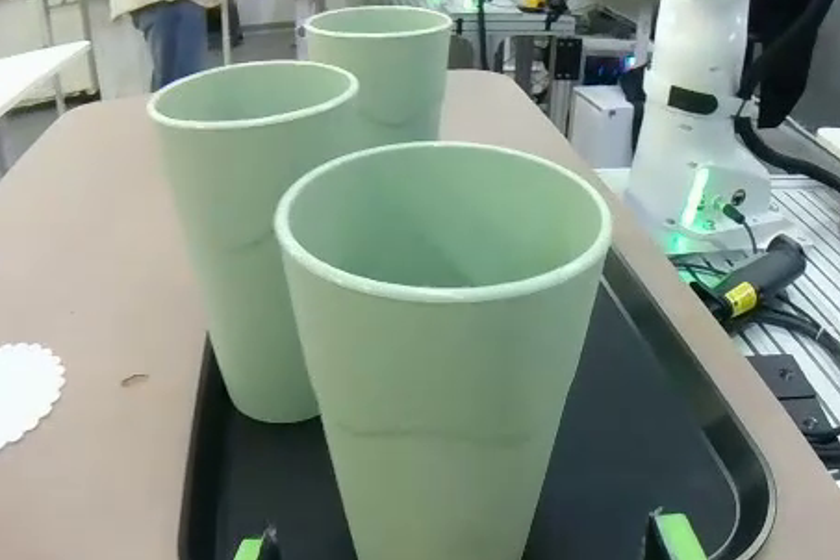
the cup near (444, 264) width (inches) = 2.8
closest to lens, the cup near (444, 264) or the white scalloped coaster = cup
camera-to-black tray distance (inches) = 12.7
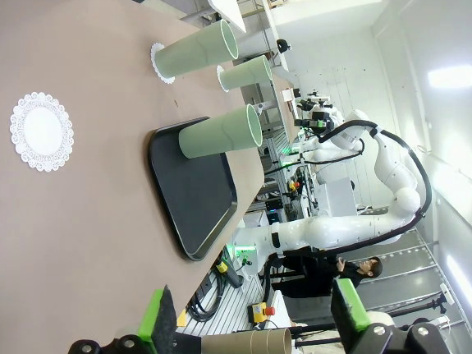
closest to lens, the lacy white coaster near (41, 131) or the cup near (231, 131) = lacy white coaster
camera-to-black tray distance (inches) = 24.9
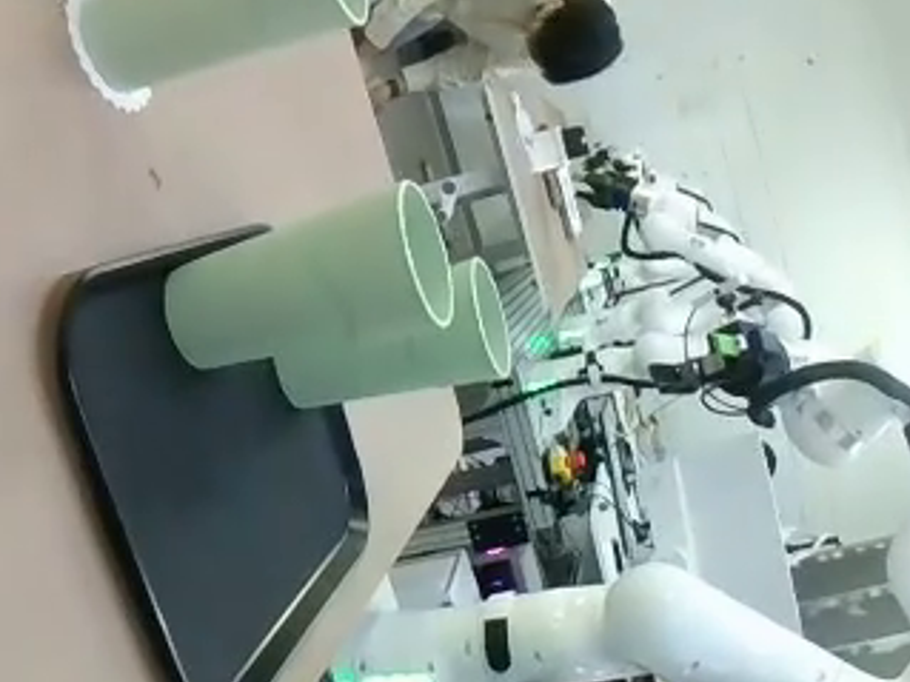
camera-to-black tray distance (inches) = 24.9
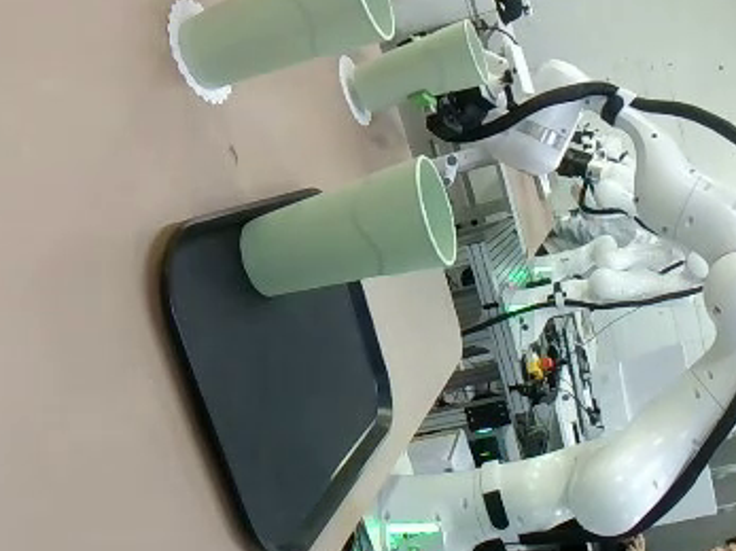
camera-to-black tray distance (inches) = 24.9
